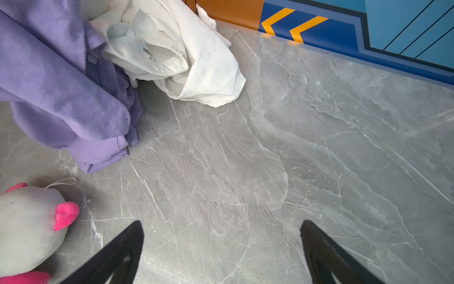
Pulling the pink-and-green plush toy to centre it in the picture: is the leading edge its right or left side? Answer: right
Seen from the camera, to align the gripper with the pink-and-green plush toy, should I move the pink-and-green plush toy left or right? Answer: right
